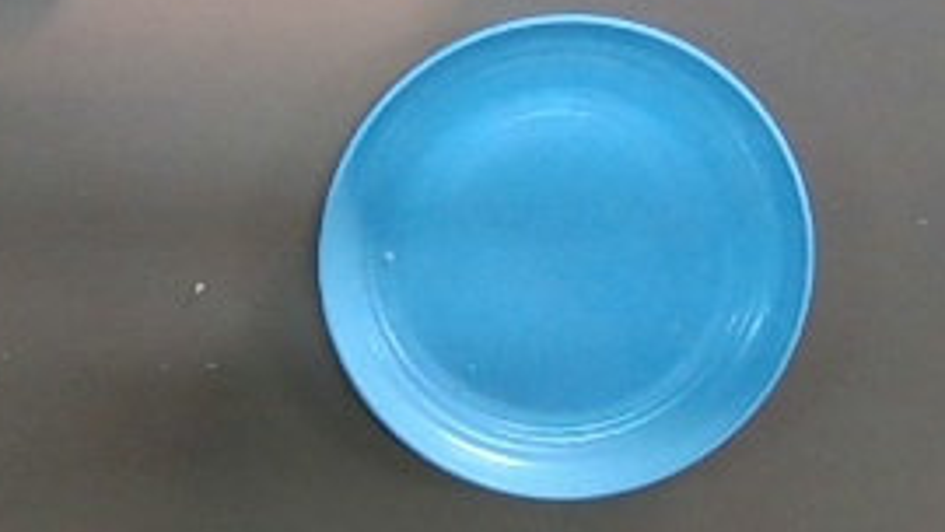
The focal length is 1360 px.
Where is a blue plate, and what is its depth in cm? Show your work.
Location: (568, 218)
Opposite edges: (332, 335), (800, 179)
Size in the image = √((800 − 332)² + (335 − 179)²) = 493 px
Physical size ≈ 19.9 cm
Depth = focal length × physical size / size in the image = 1360 × 19.9 / 493 = 54.9 cm
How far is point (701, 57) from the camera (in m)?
0.536
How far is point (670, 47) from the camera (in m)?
0.539
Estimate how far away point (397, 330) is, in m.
0.566
